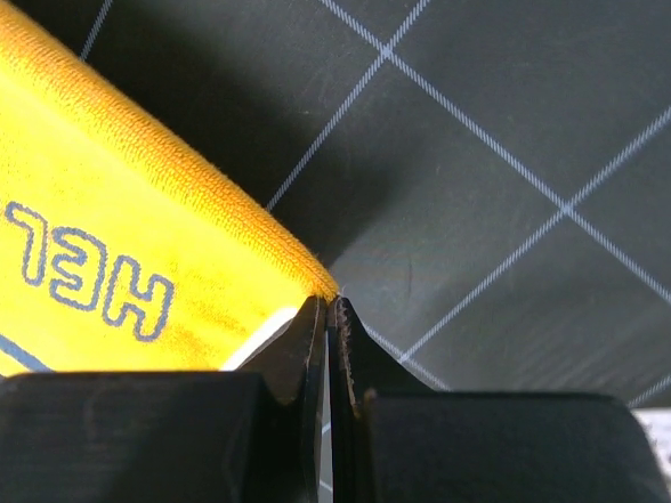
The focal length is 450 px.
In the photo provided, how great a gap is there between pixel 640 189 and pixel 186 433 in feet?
0.72

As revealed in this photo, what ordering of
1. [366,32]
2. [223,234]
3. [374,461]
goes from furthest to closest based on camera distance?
[366,32] > [223,234] > [374,461]

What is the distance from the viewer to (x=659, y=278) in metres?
0.20

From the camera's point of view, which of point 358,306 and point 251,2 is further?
point 358,306

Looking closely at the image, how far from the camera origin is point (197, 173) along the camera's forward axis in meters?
0.16

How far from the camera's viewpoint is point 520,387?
0.24m

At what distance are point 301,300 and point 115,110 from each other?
0.10m

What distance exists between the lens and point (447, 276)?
0.719 ft

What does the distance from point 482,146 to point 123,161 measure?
14.6 cm

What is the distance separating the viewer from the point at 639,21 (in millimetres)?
169

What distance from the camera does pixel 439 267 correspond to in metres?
0.22

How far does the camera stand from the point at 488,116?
0.620 feet

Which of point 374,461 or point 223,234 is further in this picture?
point 223,234

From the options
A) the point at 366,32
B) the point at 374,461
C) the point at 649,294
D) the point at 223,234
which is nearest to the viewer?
the point at 374,461

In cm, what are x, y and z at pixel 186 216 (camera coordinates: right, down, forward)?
(-5.9, -1.4, 17.6)

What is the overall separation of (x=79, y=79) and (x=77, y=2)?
0.196 ft

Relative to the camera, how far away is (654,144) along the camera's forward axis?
0.18 m

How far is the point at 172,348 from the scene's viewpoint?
0.789ft

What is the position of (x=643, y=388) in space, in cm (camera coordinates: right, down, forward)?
(15.8, 7.0, 22.7)

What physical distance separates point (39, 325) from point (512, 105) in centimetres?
27.7

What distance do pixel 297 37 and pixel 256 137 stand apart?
47 mm

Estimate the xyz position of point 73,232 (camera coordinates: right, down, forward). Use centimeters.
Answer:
(-13.3, -1.0, 22.4)

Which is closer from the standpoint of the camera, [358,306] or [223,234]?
[223,234]
